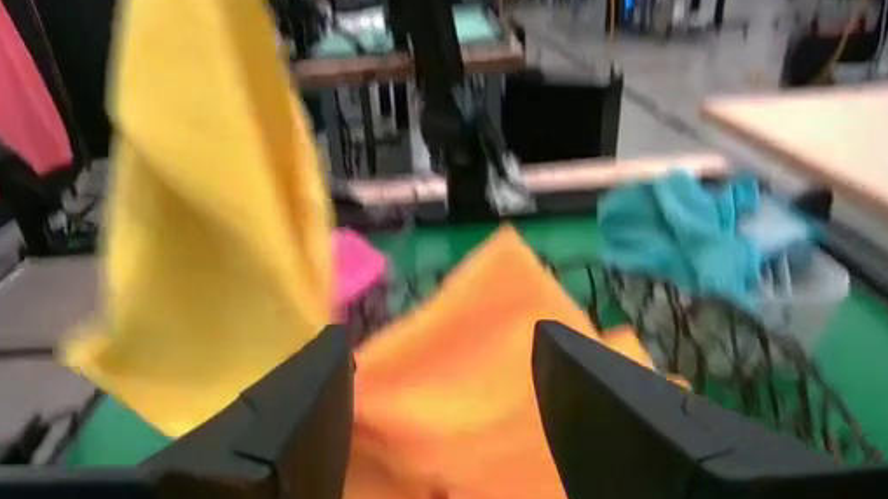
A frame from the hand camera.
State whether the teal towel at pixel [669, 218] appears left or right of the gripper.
right

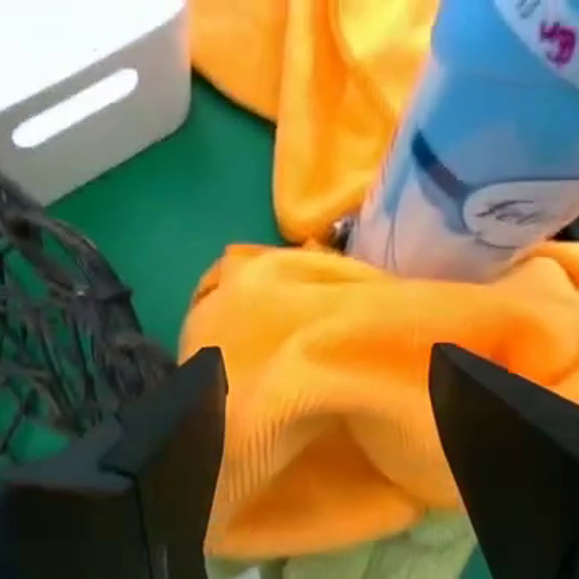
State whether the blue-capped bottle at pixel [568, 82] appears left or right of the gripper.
right

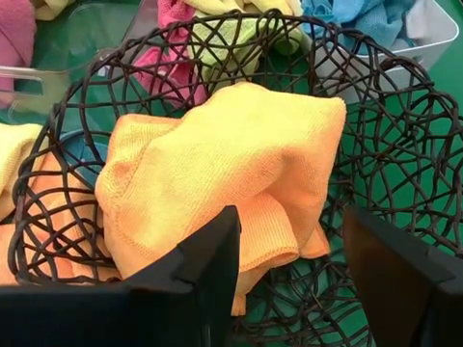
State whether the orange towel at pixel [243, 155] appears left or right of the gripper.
left

